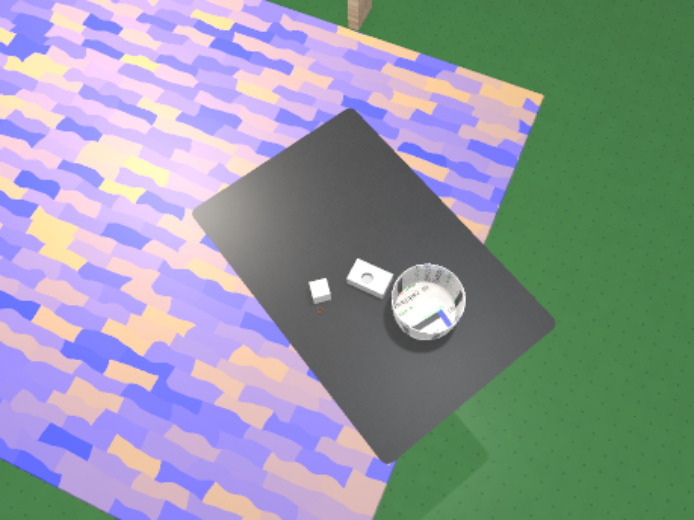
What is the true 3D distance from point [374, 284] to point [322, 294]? 9.4 cm
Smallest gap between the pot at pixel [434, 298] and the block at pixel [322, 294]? 11.0 cm
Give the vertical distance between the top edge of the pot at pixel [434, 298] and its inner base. 6.5 cm
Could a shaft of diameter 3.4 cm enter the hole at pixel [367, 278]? no
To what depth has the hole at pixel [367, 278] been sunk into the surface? 1.2 cm
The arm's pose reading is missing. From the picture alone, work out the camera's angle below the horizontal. 67°
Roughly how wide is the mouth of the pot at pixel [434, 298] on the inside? 12.2 cm
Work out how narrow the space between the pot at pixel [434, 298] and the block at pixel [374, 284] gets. 1.9 cm
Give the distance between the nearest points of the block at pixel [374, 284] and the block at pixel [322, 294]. 3.5 cm
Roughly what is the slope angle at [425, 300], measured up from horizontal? 0°
